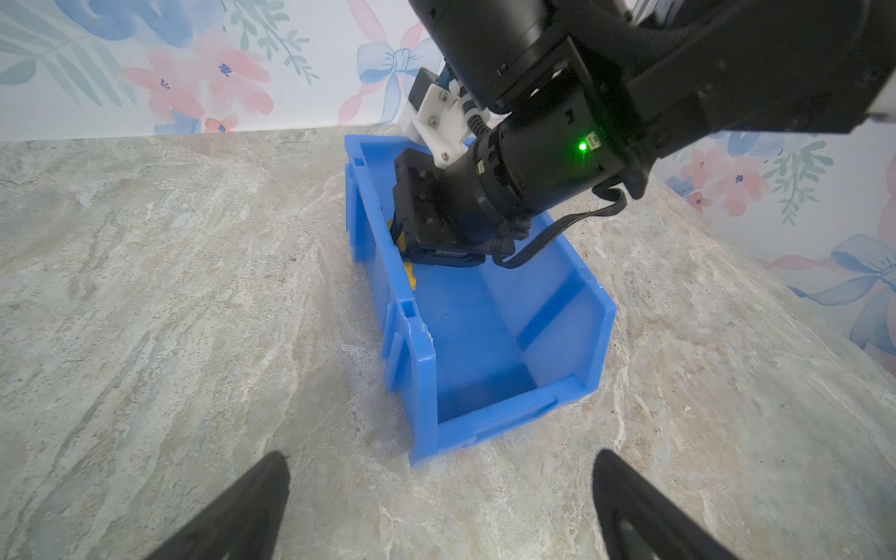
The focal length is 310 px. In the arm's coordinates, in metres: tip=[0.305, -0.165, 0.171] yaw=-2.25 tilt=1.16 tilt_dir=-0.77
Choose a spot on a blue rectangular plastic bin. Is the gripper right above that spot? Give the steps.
Blue rectangular plastic bin: at (496, 341)
Spot straight below the gripper: (392, 521)
Gap right in the image ≈ 0.092 m
Gap up in the image ≈ 0.137 m
Image right, in the arm's axes = (cos(yaw), sin(yaw)) = (cos(-2.25), sin(-2.25)) = (-0.628, -0.778)
Image up, in the arm's axes = (-sin(yaw), cos(yaw)) = (0.778, -0.628)
Move = gap right * image right + gap up * image up = 0.092 * (-0.628, -0.778) + 0.137 * (0.778, -0.628) = (0.049, -0.158) m
New position = tip + move = (0.305, -0.165) + (0.049, -0.158) = (0.354, -0.323) m
Distance to move = sqrt(0.049^2 + (-0.158)^2) = 0.165 m
Lined up (within 0.02 m)? 0.165 >= 0.02, so no
